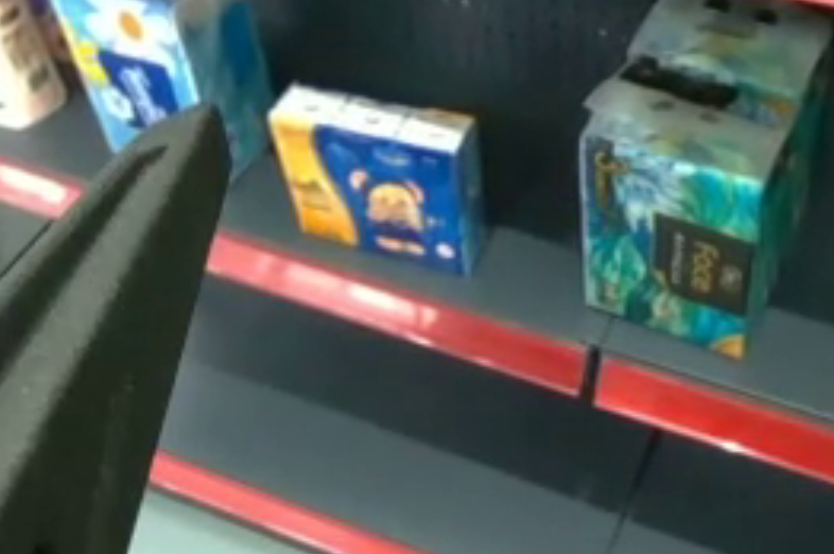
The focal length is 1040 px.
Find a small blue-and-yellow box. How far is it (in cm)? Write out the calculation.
Location: (374, 176)
Endpoints: (282, 162), (479, 197)
Apparent size = sqrt((479 - 282)**2 + (197 - 162)**2) = 200 px
Physical size ~ 16.0 cm
Distance = focal length * physical size / apparent size = 1040 * 16.0 / 200 = 83.2 cm
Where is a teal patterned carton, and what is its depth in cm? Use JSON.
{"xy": [701, 202], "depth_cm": 69.9}
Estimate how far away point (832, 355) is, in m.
0.799
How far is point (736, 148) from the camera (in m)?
0.686
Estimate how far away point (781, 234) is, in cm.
78.9
